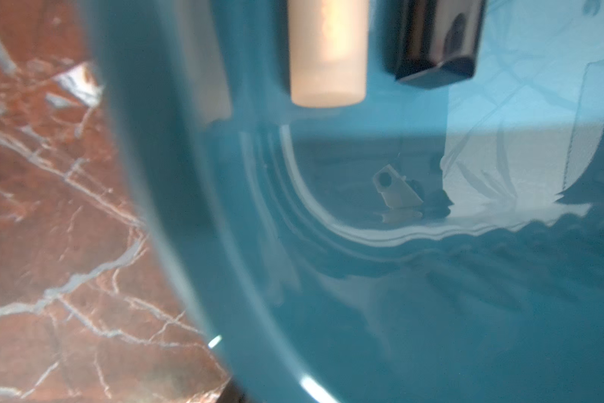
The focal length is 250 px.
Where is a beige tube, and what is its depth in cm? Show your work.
Position in the image: (327, 24)
Edges: (289, 53), (366, 53)
Size in pixels = 366 − 289 = 77 px
True size ≈ 1.9 cm
Distance from the camera = focal length × true size ÷ size in pixels = 250 × 1.9 ÷ 77 = 6.2 cm
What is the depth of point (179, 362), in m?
0.093
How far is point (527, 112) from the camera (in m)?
0.088
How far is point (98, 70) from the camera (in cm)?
7.0
